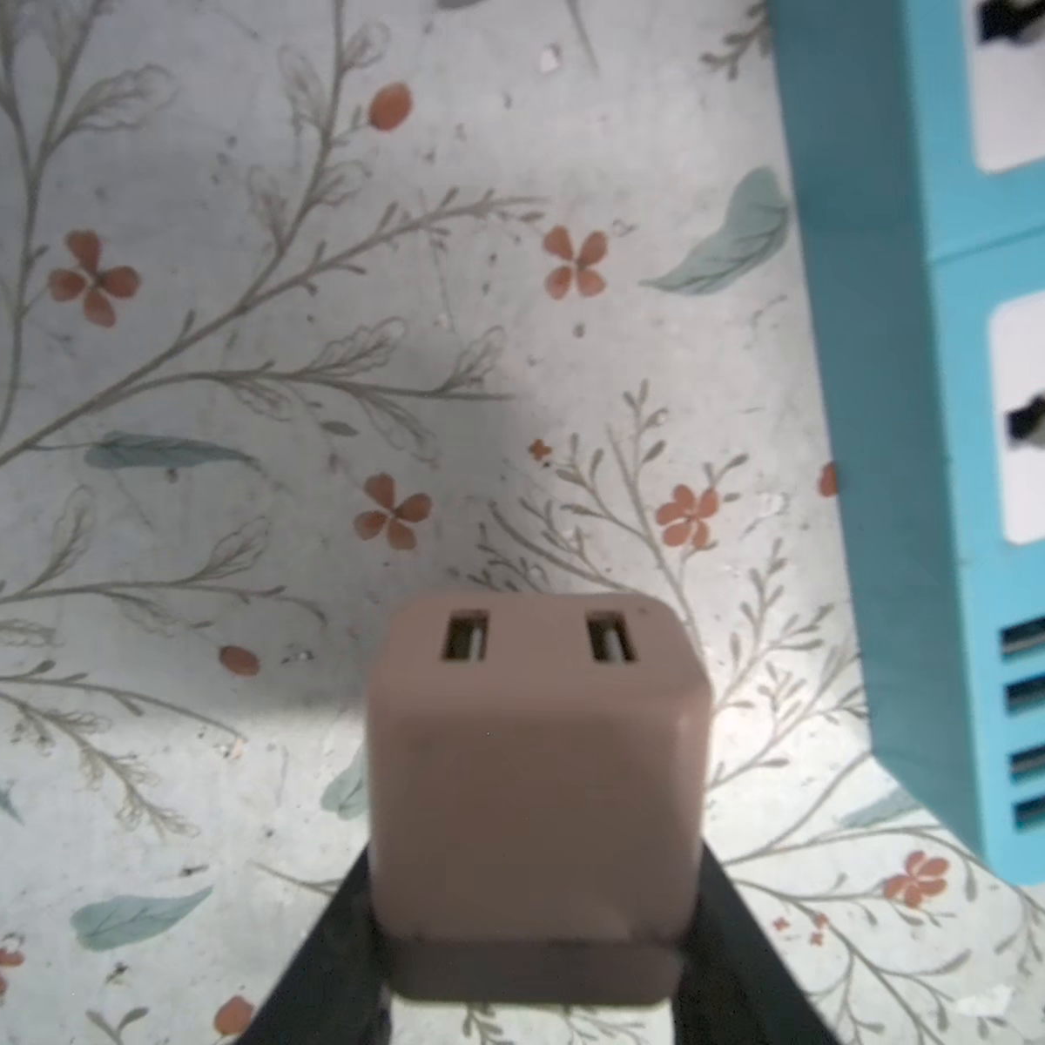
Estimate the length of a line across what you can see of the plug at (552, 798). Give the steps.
Real span ≈ 3.7 cm
Opposite edges: (371, 796), (702, 801)
Span in pixels = √((702 − 371)² + (801 − 796)²) = 331 px
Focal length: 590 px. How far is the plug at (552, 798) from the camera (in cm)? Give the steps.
Depth = focal length × real span ÷ span in pixels = 590 × 3.7 ÷ 331 = 6.6 cm
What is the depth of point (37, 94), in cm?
9.5
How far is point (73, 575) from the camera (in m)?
0.112
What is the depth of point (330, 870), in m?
0.129
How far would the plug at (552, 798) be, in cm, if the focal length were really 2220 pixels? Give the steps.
Depth = focal length × real span ÷ span in pixels = 2220 × 3.7 ÷ 331 = 24.8 cm
